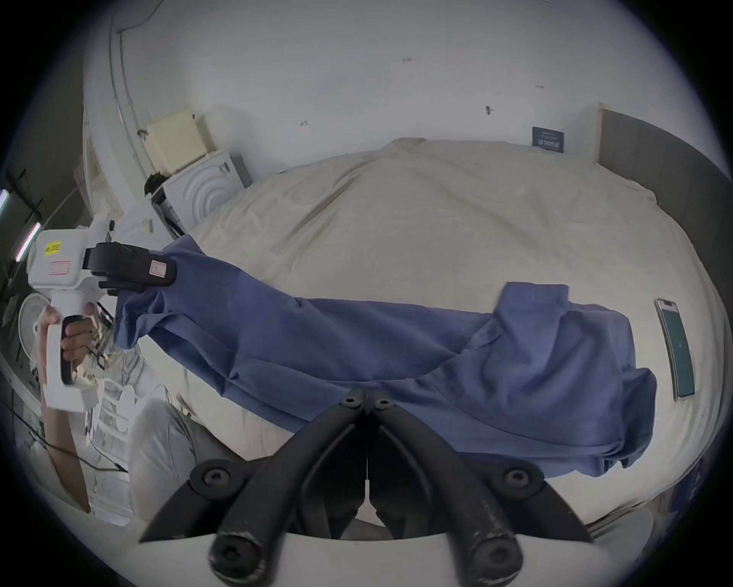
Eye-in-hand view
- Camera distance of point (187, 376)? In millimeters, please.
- Around 258mm.
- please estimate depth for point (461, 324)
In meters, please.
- Around 0.205m.
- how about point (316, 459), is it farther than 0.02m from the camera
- Yep.
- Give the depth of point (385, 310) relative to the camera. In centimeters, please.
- Around 23.7cm.
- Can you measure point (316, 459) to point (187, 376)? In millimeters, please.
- Around 355mm.
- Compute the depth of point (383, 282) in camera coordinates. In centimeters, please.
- Around 28.5cm.
